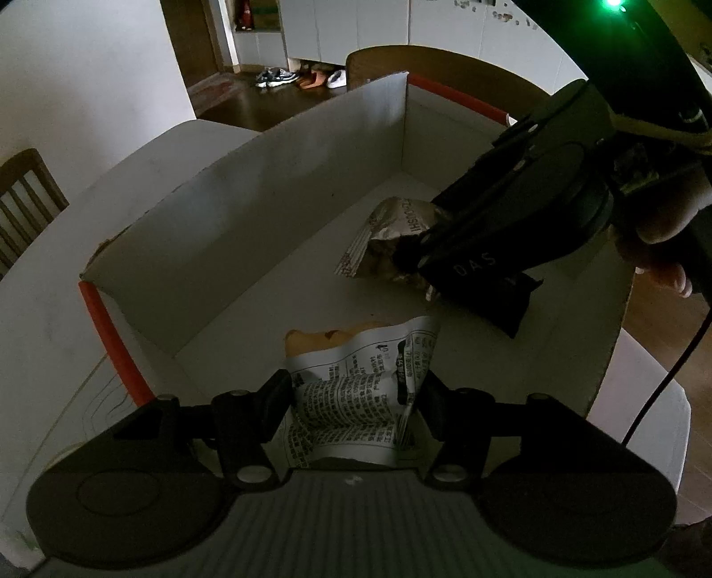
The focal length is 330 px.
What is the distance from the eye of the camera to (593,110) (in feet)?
0.287

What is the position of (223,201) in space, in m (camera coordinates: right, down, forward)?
(-0.079, -0.059, 0.188)

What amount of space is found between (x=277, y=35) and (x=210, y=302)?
254.6 cm

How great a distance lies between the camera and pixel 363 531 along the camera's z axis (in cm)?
4.4

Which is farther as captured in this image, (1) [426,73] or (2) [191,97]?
(2) [191,97]

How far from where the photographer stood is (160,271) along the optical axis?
17.8 cm

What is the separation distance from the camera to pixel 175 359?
22.3 centimetres

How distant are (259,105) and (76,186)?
1.528 metres

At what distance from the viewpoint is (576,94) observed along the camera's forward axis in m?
0.107

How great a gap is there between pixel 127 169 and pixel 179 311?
1.050ft

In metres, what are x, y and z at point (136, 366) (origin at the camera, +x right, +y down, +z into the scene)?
(-0.092, 0.030, 0.119)

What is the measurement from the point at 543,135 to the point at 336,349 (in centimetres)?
13.4

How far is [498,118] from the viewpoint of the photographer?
0.196 m

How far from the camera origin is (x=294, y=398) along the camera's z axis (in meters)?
0.139

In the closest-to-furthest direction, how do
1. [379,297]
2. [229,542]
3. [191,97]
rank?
1. [229,542]
2. [379,297]
3. [191,97]

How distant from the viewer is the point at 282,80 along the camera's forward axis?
2021mm

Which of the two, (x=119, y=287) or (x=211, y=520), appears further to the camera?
(x=119, y=287)

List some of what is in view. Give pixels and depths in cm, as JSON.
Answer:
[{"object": "white printed packet", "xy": [356, 391], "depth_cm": 12.9}]
